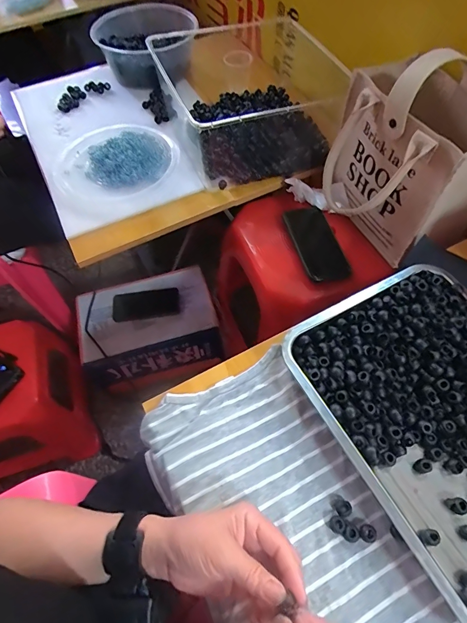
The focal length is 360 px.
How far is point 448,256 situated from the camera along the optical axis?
540mm

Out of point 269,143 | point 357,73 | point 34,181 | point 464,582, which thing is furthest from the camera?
point 34,181

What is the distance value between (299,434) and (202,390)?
0.409ft

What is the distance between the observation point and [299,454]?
1.309 ft

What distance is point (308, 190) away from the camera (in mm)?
678

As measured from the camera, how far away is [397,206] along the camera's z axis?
55.6cm

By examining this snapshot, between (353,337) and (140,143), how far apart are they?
0.540m

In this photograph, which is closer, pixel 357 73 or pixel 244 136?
pixel 357 73

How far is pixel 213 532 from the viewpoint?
1.043 feet

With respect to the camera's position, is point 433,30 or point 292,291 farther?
point 433,30

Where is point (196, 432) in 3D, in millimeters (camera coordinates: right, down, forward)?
(-43, 138, 414)

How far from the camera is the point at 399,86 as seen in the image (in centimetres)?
47.0

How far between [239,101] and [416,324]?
588 mm

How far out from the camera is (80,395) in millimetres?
912

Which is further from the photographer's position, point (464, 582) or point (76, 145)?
point (76, 145)

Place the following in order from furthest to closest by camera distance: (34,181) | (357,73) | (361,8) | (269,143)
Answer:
1. (361,8)
2. (34,181)
3. (269,143)
4. (357,73)

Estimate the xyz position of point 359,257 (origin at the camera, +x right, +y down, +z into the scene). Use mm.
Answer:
(225, -96, 646)

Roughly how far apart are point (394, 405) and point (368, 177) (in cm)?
37.4

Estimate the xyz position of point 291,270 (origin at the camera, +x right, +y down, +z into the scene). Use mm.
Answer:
(102, -71, 639)

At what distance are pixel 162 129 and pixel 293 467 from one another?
27.64 inches

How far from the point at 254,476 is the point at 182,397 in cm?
12.0

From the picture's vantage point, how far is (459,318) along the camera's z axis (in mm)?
417

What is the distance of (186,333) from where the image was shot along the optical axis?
0.863 m
